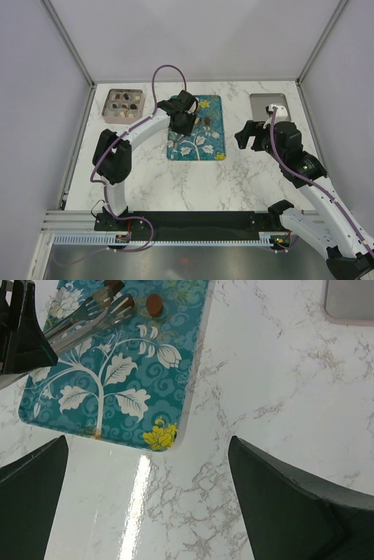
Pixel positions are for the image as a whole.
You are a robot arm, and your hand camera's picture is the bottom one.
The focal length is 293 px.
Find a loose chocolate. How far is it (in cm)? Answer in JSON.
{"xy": [153, 303], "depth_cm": 43.5}
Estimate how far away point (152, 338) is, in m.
0.440
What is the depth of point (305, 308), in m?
0.386
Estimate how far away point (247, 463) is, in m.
0.122
